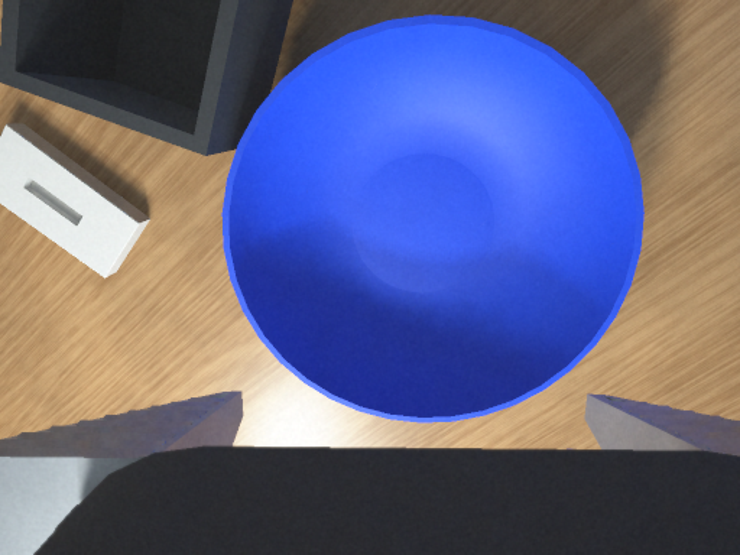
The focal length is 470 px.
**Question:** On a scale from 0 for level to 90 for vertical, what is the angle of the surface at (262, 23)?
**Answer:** 90 deg

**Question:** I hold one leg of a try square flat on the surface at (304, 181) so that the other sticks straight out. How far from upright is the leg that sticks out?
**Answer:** 38 deg

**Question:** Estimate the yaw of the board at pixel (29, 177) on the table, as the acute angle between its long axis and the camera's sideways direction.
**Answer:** 39 deg

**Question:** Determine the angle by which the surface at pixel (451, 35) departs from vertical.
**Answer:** 22 deg

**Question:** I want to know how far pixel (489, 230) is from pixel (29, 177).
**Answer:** 24 cm

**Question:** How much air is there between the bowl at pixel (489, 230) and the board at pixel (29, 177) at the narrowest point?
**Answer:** 7 cm

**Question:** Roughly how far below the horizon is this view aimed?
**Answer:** 70 deg

